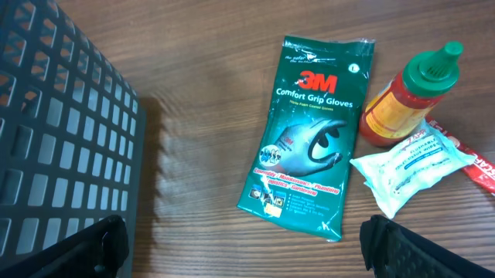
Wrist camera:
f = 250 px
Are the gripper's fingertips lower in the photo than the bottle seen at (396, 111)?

Yes

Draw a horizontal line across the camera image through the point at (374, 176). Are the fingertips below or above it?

Below

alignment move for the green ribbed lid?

Right: 15.6 cm / up: 2.9 cm

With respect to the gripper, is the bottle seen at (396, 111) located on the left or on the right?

Right

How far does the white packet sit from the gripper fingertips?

About 28.2 cm

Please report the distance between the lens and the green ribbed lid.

About 21.2 cm

